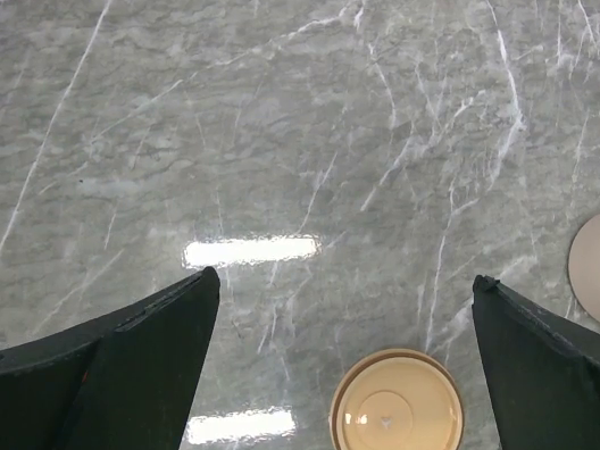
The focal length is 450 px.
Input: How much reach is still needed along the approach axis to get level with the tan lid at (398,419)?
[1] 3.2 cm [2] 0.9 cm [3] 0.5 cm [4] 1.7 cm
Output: [1]
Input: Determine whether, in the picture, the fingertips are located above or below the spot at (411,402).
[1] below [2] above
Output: [2]
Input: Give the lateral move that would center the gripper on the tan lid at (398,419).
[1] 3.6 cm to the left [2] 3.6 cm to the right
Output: [2]
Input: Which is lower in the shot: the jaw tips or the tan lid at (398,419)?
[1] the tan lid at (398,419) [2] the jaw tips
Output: [1]
